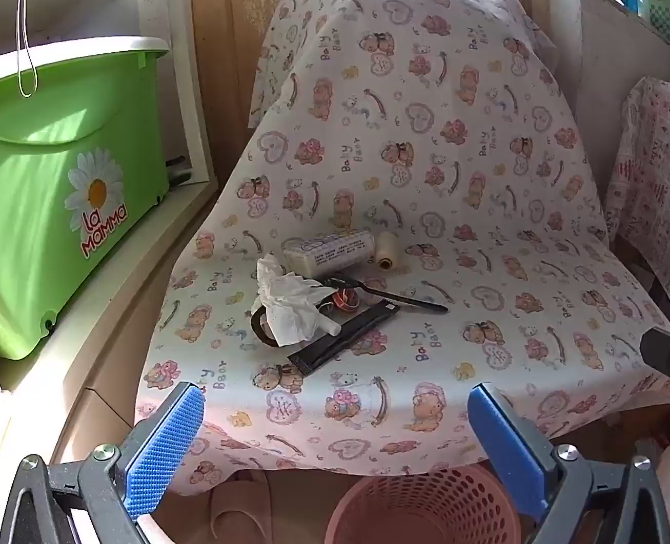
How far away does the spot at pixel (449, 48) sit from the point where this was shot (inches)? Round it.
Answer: Roughly 11 in from the viewpoint.
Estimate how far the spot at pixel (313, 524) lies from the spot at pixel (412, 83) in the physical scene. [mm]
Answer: approx 685 mm
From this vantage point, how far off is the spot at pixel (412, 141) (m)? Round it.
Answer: Roughly 0.33 m from the viewpoint.
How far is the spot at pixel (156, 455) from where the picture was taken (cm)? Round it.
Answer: Depth: 7 cm.
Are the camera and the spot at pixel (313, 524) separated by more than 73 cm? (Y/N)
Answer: N.
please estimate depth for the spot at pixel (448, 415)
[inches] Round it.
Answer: Around 8 in.
